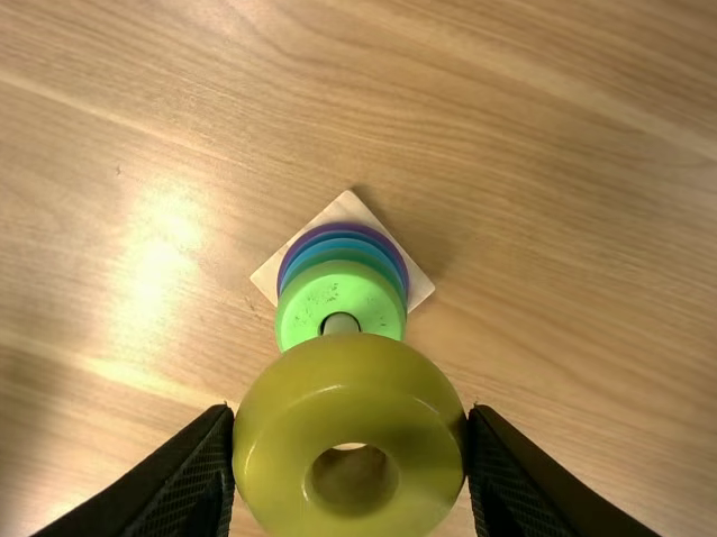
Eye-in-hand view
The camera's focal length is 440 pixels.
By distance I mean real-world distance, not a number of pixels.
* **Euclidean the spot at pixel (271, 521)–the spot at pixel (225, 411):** 0.024m.
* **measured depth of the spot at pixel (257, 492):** 0.084m.
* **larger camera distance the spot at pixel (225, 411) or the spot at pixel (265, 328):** The spot at pixel (265, 328).
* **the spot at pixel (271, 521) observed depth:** 0.086m.
